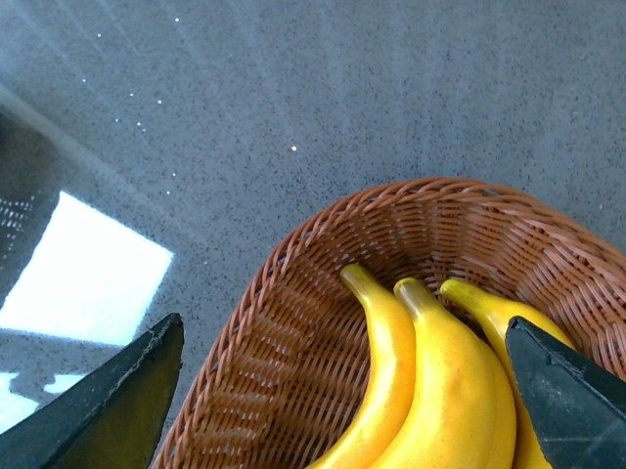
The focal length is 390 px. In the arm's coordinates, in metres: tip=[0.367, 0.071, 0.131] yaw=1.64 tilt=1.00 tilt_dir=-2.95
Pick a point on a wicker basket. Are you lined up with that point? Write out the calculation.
Wicker basket: at (275, 395)
Going straight down, the gripper lands at: (371, 384)
Error right in the picture ≈ -0.067 m
Error up in the picture ≈ -0.002 m
Picture right, in the arm's axes = (cos(yaw), sin(yaw)) = (cos(1.64), sin(1.64)) = (-0.069, 0.998)
Picture up, in the arm's axes = (-sin(yaw), cos(yaw)) = (-0.998, -0.069)
Move = error right · picture right + error up · picture up = -0.067 · (-0.069, 0.998) + (-0.002) · (-0.998, -0.069) = (0.007, -0.067) m
Target = tip + move = (0.367, 0.071) + (0.007, -0.067) = (0.374, 0.004) m
Distance to move = √(0.007² + (-0.067)²) = 0.067 m
Lined up (within 0.02 m)? 0.067 ≥ 0.02, so no
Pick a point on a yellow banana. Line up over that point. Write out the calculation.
Yellow banana: at (492, 310)
Going straight down, the gripper lands at: (371, 384)
Error right in the picture ≈ 0.075 m
Error up in the picture ≈ 0.043 m
Picture right, in the arm's axes = (cos(yaw), sin(yaw)) = (cos(1.64), sin(1.64)) = (-0.069, 0.998)
Picture up, in the arm's axes = (-sin(yaw), cos(yaw)) = (-0.998, -0.069)
Move = error right · picture right + error up · picture up = 0.075 · (-0.069, 0.998) + 0.043 · (-0.998, -0.069) = (-0.048, 0.072) m
Target = tip + move = (0.367, 0.071) + (-0.048, 0.072) = (0.319, 0.143) m
Distance to move = √((-0.048)² + 0.072²) = 0.087 m
Lined up already (within 0.02 m)? 0.087 ≥ 0.02, so no
